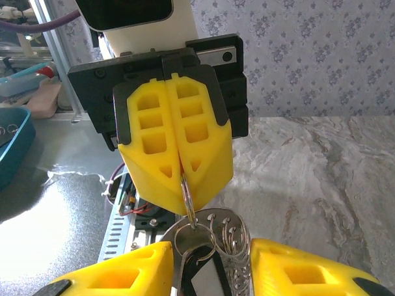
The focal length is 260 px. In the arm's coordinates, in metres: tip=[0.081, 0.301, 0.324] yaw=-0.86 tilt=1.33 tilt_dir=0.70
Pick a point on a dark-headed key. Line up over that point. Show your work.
Dark-headed key: at (203, 283)
Spot straight below the gripper: (210, 278)
Gap right in the picture ≈ -0.003 m
Gap up in the picture ≈ -0.001 m
Picture right, in the arm's axes = (cos(yaw), sin(yaw)) = (cos(-0.86), sin(-0.86)) = (0.652, -0.758)
Picture up, in the arm's axes = (-sin(yaw), cos(yaw)) = (0.758, 0.652)
Move = gap right × picture right + gap up × picture up = -0.003 × (0.652, -0.758) + (-0.001) × (0.758, 0.652) = (-0.003, 0.002) m
Target = tip + move = (0.081, 0.301) + (-0.003, 0.002) = (0.078, 0.303) m
Distance to move = √((-0.003)² + 0.002²) = 0.004 m
Already lined up (within 0.02 m)? 0.004 < 0.02, so yes
